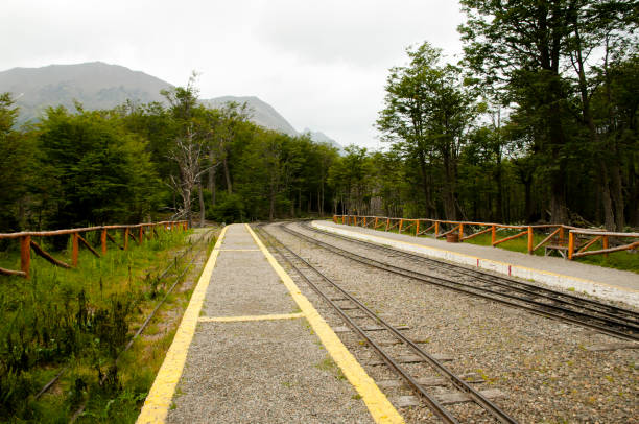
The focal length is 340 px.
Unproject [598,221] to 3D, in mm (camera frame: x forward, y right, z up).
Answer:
(24688, 20473, -727)

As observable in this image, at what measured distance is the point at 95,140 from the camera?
14.4 m

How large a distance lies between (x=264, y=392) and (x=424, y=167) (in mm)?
22383

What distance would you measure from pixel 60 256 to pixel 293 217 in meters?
46.6

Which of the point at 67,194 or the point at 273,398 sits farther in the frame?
the point at 67,194

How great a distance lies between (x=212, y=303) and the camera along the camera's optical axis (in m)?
6.07

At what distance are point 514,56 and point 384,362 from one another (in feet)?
49.5

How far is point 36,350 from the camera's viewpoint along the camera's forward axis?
370 cm

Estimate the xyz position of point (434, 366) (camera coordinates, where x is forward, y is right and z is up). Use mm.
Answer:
(3754, 1286, -1717)

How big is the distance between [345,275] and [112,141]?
495 inches

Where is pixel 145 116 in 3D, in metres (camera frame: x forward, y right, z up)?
(46.66, -24.08, 13.23)

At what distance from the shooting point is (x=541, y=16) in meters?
13.1

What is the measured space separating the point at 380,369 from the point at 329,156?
57.3 m

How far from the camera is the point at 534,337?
15.4 feet

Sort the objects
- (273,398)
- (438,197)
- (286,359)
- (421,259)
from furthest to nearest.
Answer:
1. (438,197)
2. (421,259)
3. (286,359)
4. (273,398)

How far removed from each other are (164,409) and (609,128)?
75.9 feet

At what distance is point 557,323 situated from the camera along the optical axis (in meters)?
5.34

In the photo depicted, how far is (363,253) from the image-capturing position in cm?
1334

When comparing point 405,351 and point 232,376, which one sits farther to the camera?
point 405,351

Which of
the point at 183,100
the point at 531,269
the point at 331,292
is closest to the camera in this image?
the point at 331,292

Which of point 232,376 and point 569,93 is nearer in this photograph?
point 232,376

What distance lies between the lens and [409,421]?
279 cm

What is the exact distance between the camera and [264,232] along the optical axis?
2388 centimetres
